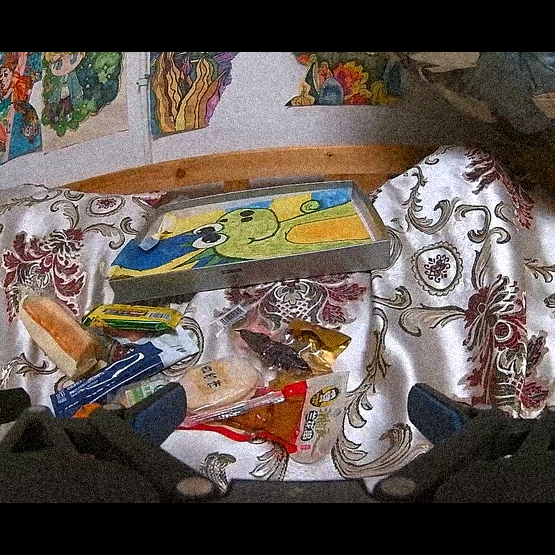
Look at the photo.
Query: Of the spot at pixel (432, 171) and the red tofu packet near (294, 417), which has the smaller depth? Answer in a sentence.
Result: Weighing the spot at pixel (432, 171) against the red tofu packet near (294, 417) for camera distance, the nearer is the red tofu packet near (294, 417).
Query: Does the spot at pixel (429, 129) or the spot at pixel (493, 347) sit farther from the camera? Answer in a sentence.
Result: Of the spot at pixel (429, 129) and the spot at pixel (493, 347), the more distant from the viewpoint is the spot at pixel (429, 129).
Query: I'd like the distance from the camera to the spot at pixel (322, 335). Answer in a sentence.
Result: Relative to the camera, the spot at pixel (322, 335) sits at a depth of 32.0 cm.
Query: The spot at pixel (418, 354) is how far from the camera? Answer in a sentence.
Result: The range from the camera to the spot at pixel (418, 354) is 26.7 cm.
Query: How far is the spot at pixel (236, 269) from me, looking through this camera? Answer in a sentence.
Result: In this image, the depth of the spot at pixel (236, 269) is roughly 38.8 cm.
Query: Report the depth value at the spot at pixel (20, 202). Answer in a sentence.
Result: The range from the camera to the spot at pixel (20, 202) is 46.0 cm.
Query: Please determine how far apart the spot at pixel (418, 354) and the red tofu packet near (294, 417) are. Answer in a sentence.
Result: The direct distance between the spot at pixel (418, 354) and the red tofu packet near (294, 417) works out to 11.6 cm.
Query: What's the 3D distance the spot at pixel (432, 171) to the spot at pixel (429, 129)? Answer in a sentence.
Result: Going straight from the spot at pixel (432, 171) to the spot at pixel (429, 129) covers 23.2 cm.
